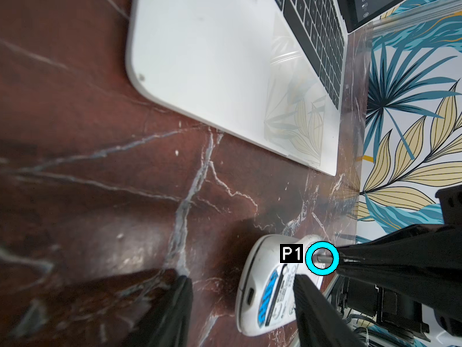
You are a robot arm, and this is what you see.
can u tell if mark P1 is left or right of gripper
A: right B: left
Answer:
A
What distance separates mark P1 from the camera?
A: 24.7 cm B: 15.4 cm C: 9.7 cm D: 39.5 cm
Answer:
B
